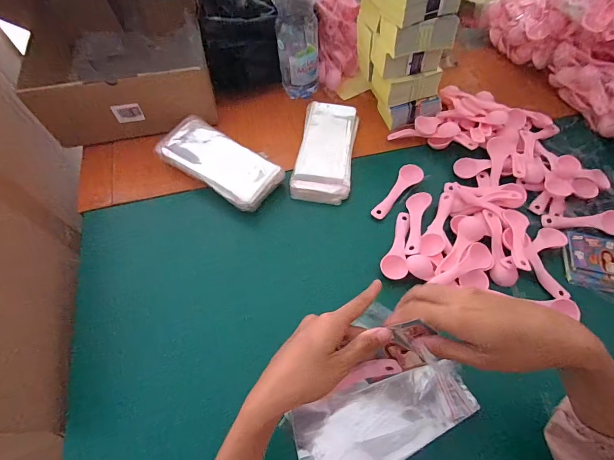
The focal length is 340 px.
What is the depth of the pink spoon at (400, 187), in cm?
51.7
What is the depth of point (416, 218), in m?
0.471
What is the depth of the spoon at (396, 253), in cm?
46.8
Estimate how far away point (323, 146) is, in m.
0.541
